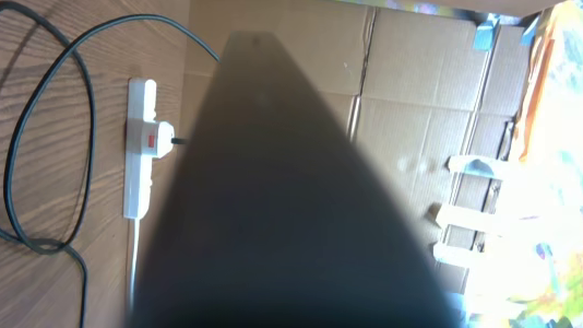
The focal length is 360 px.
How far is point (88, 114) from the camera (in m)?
0.375
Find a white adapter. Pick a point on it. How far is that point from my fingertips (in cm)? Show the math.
Where the fingertips would meet: at (245, 301), depth ~ 9.5 cm
White adapter: at (150, 132), depth ~ 49.0 cm
Ahead = object depth - fingertip depth = 49.0 - 9.5 = 39.5 cm
Right of the fingertips ~ -13.5 cm
Down from the fingertips ~ -9.3 cm
Distance = sqrt(ahead**2 + right**2 + down**2) = sqrt(39.5**2 + (-13.5)**2 + (-9.3)**2) = 42.8 cm
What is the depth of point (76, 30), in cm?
32.8
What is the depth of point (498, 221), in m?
0.975
